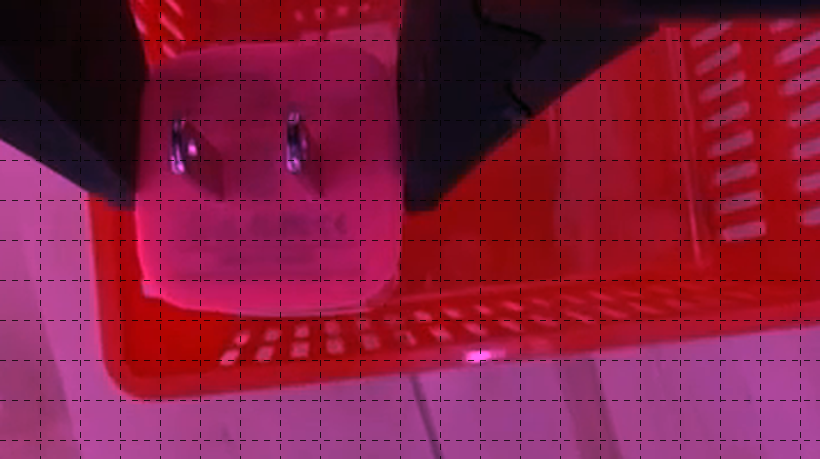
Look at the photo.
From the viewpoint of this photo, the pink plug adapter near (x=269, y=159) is 9.5 centimetres away.
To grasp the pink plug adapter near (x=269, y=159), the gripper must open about 3.4 centimetres.
